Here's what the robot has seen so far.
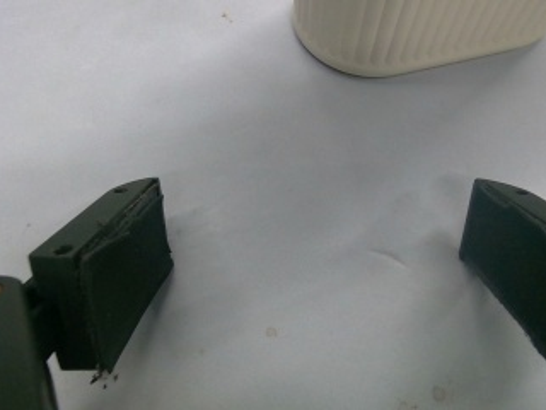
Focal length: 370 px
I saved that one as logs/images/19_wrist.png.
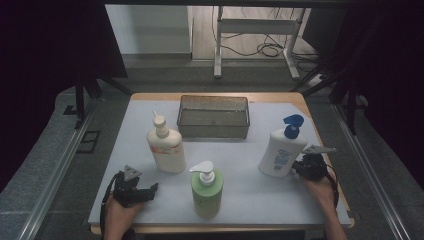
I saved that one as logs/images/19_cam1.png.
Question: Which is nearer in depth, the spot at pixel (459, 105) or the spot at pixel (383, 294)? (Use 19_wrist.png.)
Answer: spot at pixel (383, 294)

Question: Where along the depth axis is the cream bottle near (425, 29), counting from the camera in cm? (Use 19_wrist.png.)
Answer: 11.1

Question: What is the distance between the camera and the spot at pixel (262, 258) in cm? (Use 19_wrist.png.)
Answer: 10.3

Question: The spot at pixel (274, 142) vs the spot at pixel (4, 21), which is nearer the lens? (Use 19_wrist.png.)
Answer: spot at pixel (274, 142)

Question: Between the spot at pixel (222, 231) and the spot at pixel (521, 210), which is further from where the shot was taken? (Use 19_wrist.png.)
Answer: spot at pixel (222, 231)

